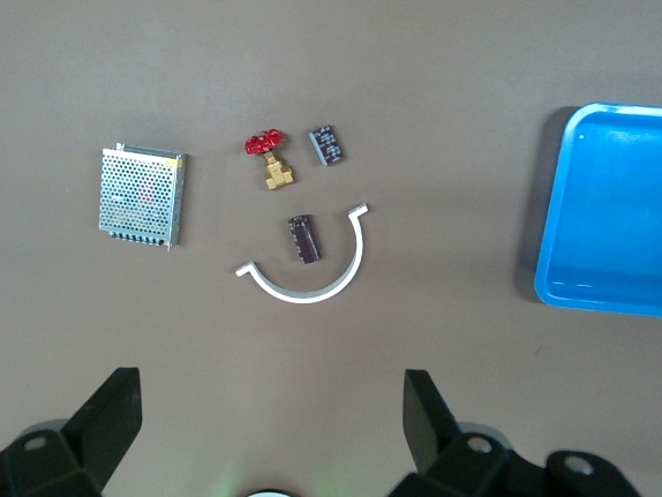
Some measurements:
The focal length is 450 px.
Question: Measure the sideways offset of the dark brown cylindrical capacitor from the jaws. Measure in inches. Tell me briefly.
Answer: About 0.4 inches right, I think.

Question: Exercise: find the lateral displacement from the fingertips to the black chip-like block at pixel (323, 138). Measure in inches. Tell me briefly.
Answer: From here, 1.5 inches right.

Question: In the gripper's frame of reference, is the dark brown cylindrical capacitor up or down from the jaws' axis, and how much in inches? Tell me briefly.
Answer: Shift 0.9 inches up to line up.

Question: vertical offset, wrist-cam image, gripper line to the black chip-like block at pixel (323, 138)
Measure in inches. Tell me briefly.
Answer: That's 5.3 inches up, gripper frame.

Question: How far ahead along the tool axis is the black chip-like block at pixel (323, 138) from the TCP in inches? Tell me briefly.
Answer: Something like 16.5 inches.

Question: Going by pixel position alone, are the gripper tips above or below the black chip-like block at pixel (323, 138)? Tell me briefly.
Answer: In the picture, the gripper tips are below the black chip-like block at pixel (323, 138).

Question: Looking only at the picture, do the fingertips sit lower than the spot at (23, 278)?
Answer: Yes.

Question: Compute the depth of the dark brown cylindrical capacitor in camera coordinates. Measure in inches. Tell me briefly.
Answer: Around 23.5 inches.

